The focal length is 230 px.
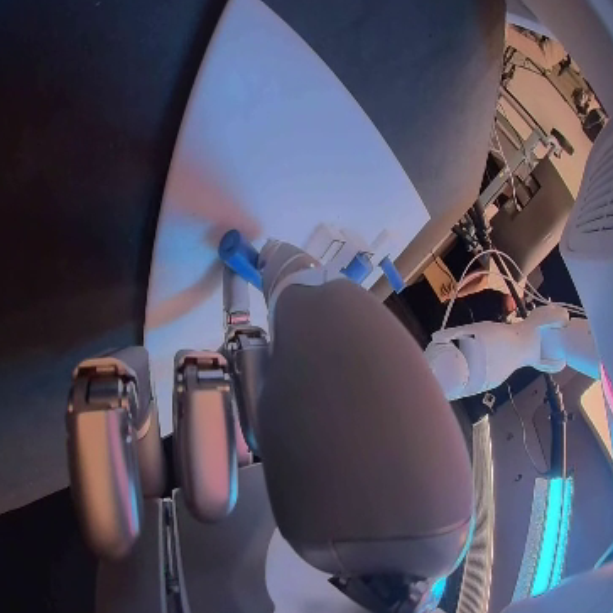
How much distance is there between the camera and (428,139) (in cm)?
16.9

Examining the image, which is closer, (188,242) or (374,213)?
(188,242)

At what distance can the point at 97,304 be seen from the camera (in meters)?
0.083

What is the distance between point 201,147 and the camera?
0.233ft

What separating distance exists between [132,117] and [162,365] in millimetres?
141

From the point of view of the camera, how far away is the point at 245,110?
72 millimetres

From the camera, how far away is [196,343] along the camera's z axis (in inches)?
6.36

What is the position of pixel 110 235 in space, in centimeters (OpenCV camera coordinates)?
(-7.9, -2.5, 7.0)

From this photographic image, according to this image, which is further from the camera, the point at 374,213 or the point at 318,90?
the point at 374,213

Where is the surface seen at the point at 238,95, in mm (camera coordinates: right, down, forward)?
(-22, -61, 67)

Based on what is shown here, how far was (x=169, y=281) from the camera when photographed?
0.102 metres

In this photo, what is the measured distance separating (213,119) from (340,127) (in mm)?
68

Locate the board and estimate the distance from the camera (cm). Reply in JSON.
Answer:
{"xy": [294, 127], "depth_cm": 9.2}

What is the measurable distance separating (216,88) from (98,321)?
10.6cm

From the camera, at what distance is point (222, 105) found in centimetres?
6.5

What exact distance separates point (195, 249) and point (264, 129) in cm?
5.5

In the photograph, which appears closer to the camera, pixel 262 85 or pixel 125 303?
pixel 262 85

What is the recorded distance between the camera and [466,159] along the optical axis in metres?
0.270
